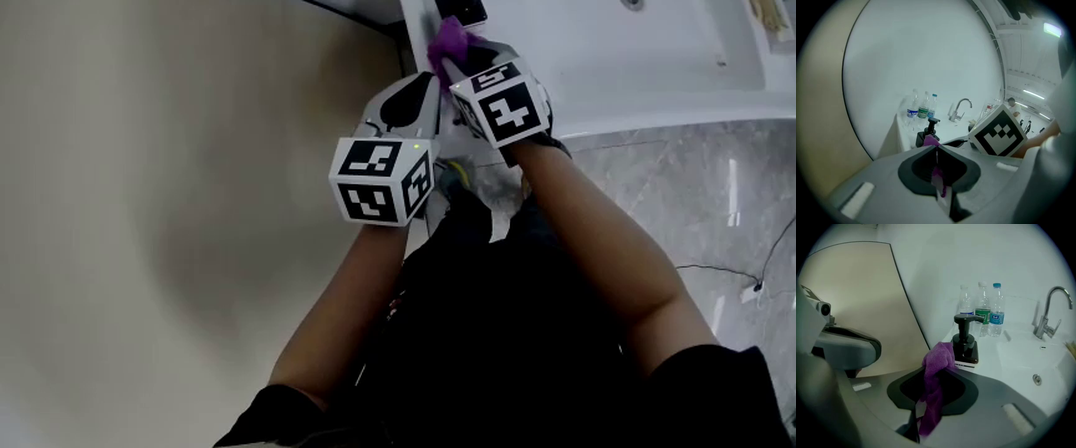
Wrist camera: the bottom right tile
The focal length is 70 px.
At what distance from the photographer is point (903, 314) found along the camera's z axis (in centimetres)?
47.2

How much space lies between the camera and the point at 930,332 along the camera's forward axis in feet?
1.85

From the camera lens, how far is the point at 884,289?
1.156 feet

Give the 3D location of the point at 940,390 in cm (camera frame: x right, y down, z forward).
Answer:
(0.7, 8.8, 8.6)

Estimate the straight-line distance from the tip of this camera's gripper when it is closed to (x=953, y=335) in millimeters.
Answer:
205

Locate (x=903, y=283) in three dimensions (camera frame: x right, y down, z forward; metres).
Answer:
(-0.280, -0.439, 0.448)

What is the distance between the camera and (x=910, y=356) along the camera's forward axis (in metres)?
0.50

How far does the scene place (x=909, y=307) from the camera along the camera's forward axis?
20.01 inches

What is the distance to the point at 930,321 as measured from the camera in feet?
1.67

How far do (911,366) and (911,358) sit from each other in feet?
0.22

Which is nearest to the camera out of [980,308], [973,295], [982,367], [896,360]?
[982,367]

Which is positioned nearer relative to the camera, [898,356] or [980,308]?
[980,308]

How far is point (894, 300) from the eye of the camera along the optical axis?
0.42 m

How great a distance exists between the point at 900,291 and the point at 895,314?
0.661 ft

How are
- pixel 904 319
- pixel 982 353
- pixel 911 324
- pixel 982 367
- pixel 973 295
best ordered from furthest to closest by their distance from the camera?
pixel 911 324 > pixel 904 319 > pixel 973 295 > pixel 982 353 > pixel 982 367

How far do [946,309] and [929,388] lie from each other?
404mm

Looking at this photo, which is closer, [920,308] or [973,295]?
[973,295]

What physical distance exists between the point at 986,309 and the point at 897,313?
539mm

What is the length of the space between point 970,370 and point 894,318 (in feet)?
1.69

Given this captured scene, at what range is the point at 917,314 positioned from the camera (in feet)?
1.77

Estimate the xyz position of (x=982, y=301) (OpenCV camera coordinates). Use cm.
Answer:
(18.5, -12.9, 21.2)

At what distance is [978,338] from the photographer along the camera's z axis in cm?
26.4

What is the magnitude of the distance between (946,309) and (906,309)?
324 mm

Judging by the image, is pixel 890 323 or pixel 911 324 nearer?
pixel 890 323

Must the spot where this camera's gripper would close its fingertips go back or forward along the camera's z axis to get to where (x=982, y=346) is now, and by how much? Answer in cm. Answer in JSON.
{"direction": "forward", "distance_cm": 11.4}

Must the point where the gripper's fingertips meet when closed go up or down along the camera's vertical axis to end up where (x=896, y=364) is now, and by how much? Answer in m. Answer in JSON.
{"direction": "down", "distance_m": 0.161}

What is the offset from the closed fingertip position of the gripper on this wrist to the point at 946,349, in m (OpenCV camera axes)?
(0.026, -0.028, 0.002)
